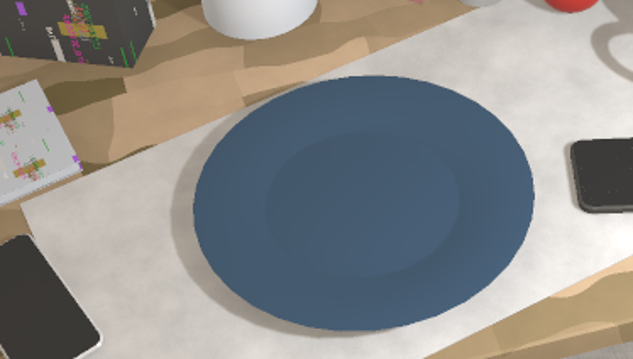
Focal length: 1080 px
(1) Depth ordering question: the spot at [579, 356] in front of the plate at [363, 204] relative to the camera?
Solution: no
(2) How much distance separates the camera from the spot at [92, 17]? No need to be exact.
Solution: Estimated at 978 millimeters.
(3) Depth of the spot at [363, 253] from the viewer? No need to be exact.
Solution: Looks like 833 millimeters.
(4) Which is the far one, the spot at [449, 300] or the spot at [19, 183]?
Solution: The spot at [19, 183] is more distant.
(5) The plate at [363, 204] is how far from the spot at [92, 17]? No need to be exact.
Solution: Best guess: 314 millimeters.
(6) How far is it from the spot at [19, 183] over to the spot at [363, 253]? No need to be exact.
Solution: I get 304 millimeters.
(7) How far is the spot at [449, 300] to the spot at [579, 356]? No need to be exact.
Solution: Close to 801 millimeters.
